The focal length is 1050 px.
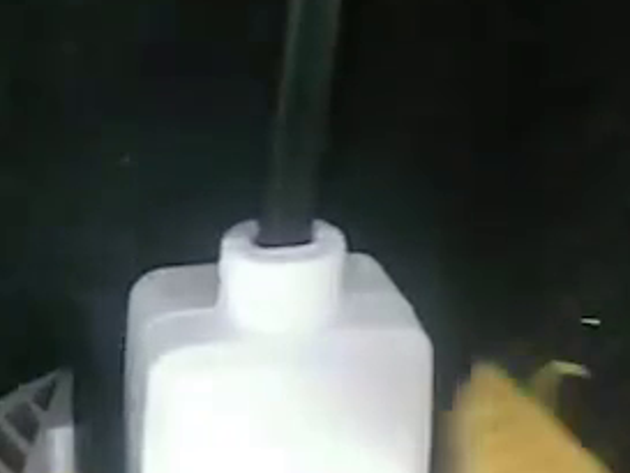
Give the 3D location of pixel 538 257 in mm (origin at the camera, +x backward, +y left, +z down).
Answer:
(-123, -25, 2)

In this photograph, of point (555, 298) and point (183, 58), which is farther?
point (555, 298)

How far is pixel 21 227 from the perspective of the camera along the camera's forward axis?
106 millimetres

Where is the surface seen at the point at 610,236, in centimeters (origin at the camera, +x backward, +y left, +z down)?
(-12.4, -3.3, 0.0)

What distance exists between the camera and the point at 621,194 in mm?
121

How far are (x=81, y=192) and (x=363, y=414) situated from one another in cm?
3.7

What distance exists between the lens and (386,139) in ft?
0.36

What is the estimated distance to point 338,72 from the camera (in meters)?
0.10

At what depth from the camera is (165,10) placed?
0.10 meters

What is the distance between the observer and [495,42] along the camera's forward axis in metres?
0.11

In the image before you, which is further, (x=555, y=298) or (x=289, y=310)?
(x=555, y=298)

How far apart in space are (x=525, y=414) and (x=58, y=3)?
6.5 cm

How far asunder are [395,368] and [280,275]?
16mm

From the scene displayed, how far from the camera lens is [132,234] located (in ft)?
0.36

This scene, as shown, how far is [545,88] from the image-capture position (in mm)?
112
